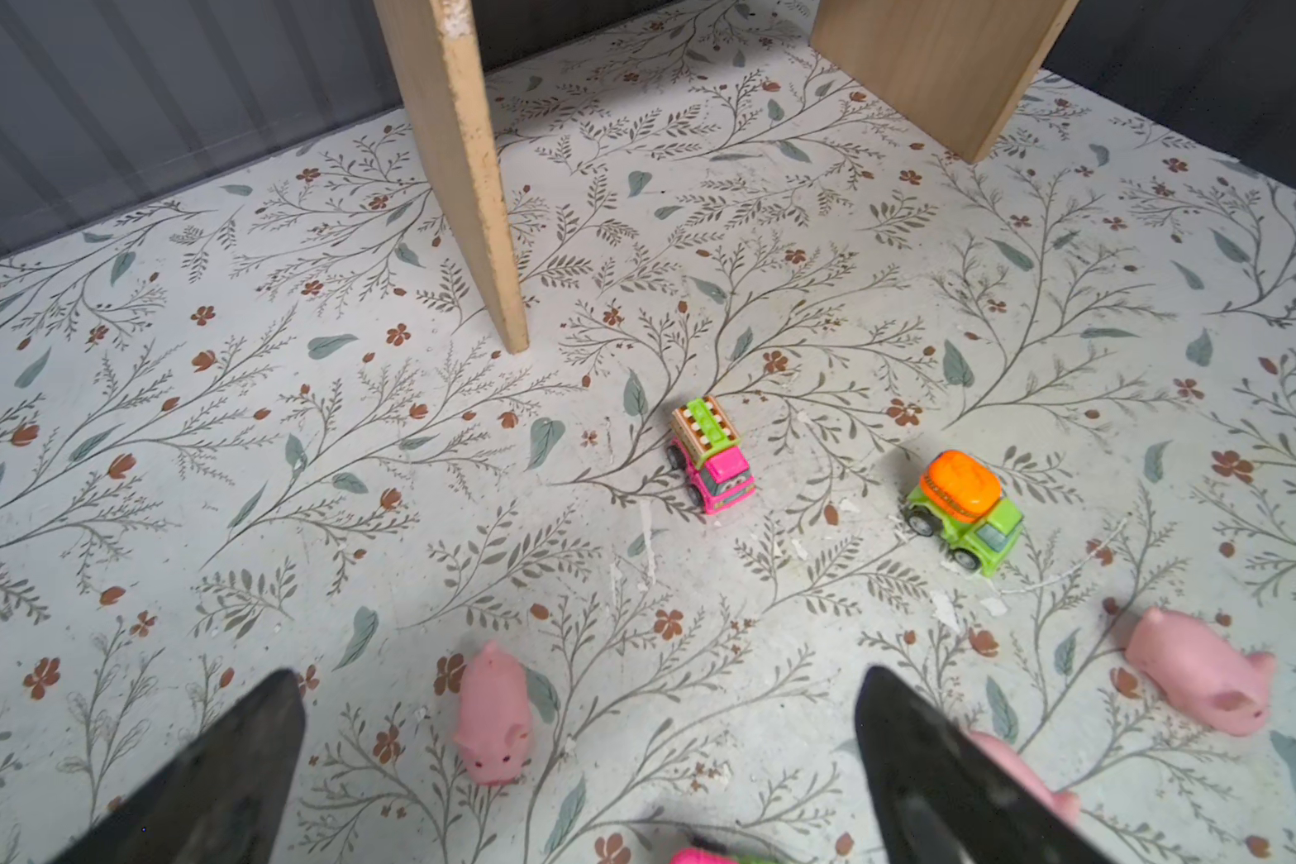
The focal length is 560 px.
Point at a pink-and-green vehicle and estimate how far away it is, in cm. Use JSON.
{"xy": [706, 452], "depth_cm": 27.9}
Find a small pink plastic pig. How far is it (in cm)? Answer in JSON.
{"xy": [1213, 683], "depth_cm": 22.4}
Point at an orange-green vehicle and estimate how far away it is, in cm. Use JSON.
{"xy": [960, 508], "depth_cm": 26.0}
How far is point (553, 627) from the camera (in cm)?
26.8
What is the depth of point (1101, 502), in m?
0.29
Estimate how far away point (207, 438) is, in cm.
33.4
